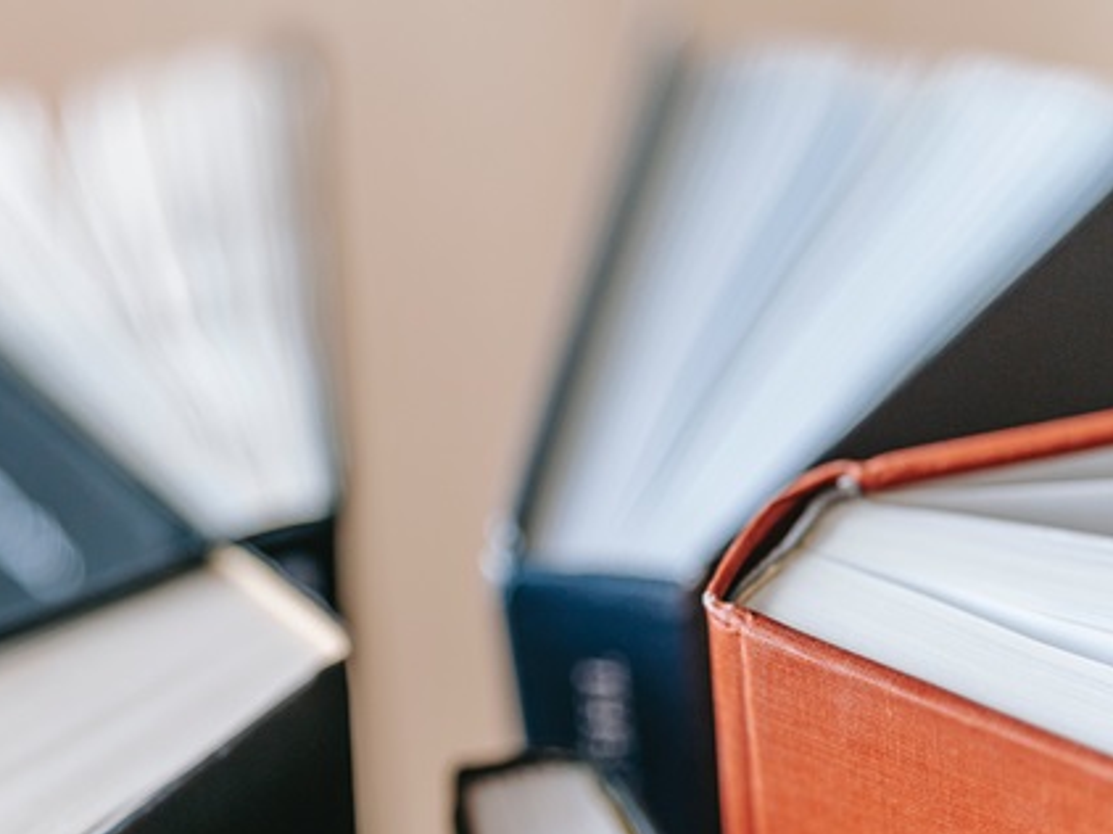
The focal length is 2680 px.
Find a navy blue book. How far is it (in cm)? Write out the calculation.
Location: (813, 349)
Endpoints: (520, 698), (1066, 80)
Apparent size = sqrt((1066 - 520)^2 + (698 - 80)^2) = 825 px
True size: about 13.0 cm
Depth = focal length * true size / apparent size = 2680 * 13.0 / 825 = 42.2 cm
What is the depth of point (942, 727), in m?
0.322
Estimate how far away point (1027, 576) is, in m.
0.330
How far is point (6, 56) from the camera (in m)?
0.587
